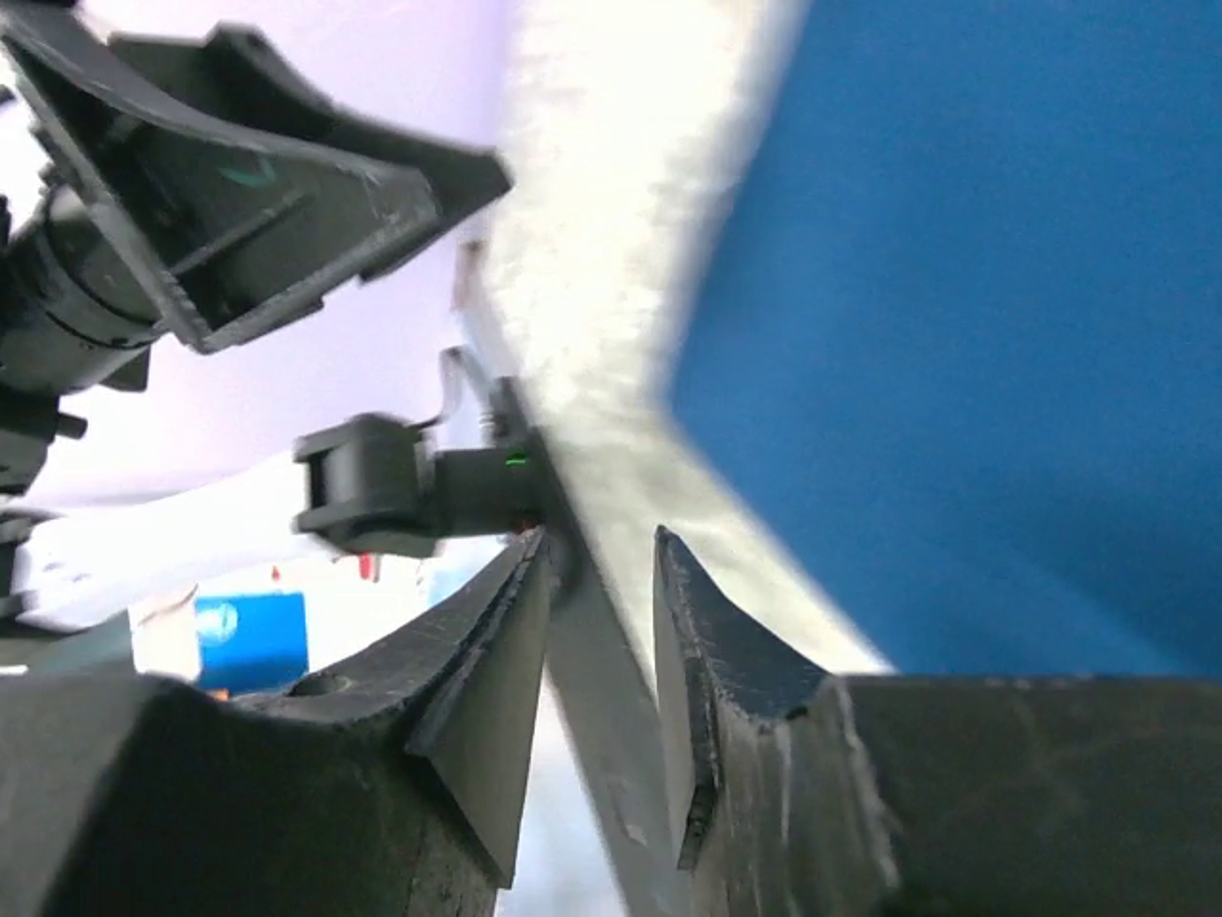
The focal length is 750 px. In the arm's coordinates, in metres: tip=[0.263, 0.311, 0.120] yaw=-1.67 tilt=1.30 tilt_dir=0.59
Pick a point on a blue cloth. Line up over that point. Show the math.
Blue cloth: at (951, 358)
Going straight down, the gripper lands at: (948, 524)
Error right in the picture ≈ 0.003 m
Error up in the picture ≈ 0.040 m
Picture right, in the arm's axes = (cos(yaw), sin(yaw)) = (cos(-1.67), sin(-1.67)) = (-0.099, -0.995)
Picture up, in the arm's axes = (-sin(yaw), cos(yaw)) = (0.995, -0.099)
Move = error right × picture right + error up × picture up = 0.003 × (-0.099, -0.995) + 0.040 × (0.995, -0.099) = (0.040, -0.007) m
Target = tip + move = (0.263, 0.311) + (0.040, -0.007) = (0.303, 0.304) m
Length of the move = √(0.040² + (-0.007)²) = 0.041 m
Lined up already (within 0.02 m)? 0.041 ≥ 0.02, so no
